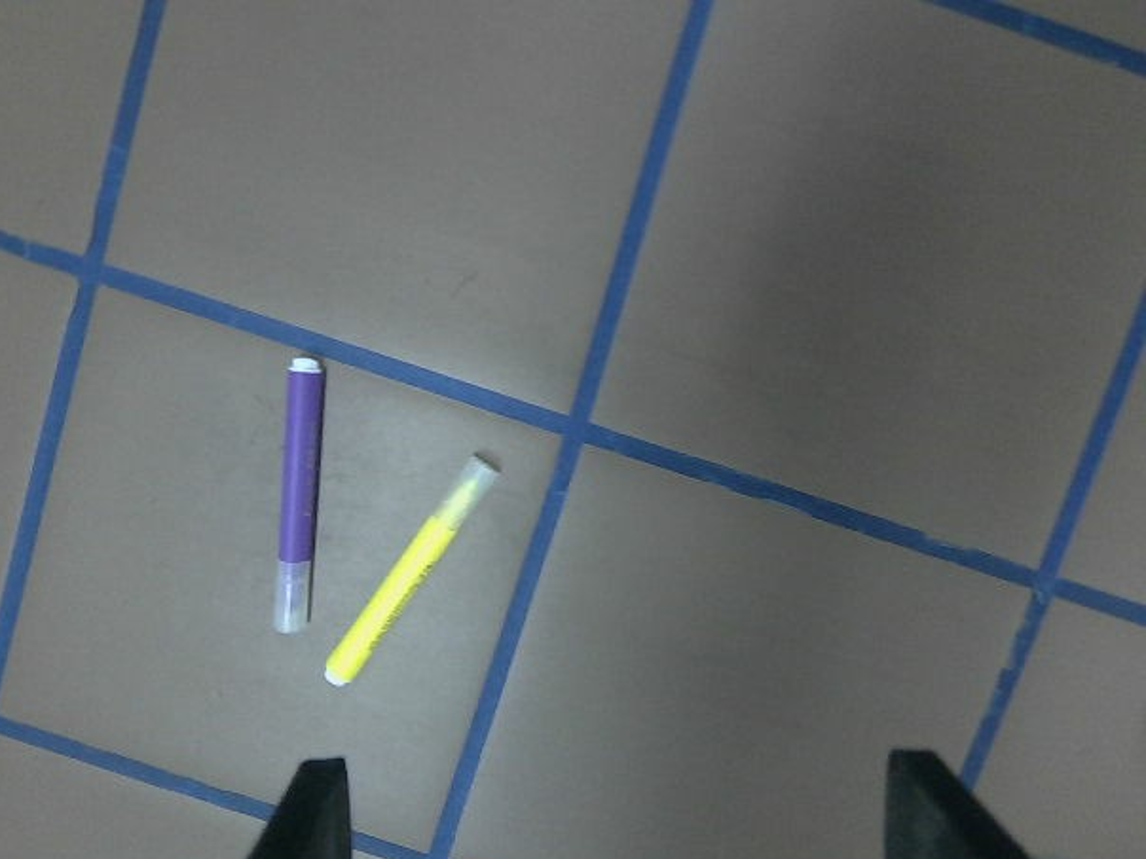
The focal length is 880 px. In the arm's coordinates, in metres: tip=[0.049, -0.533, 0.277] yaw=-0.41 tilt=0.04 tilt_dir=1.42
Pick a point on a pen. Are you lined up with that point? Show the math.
Pen: at (439, 530)
Spot straight below the gripper: (579, 531)
Offset right in the picture ≈ -0.071 m
Offset up in the picture ≈ 0.002 m
Picture right, in the arm's axes = (cos(yaw), sin(yaw)) = (cos(-0.41), sin(-0.41)) = (0.917, -0.399)
Picture up, in the arm's axes = (-sin(yaw), cos(yaw)) = (0.399, 0.917)
Move = offset right × picture right + offset up × picture up = -0.071 × (0.917, -0.399) + 0.002 × (0.399, 0.917) = (-0.064, 0.030) m
Goal = tip + move = (0.049, -0.533) + (-0.064, 0.030) = (-0.015, -0.503) m
Distance to move = √((-0.064)² + 0.030²) = 0.071 m
Lined up (within 0.02 m)? 0.071 ≥ 0.02, so no
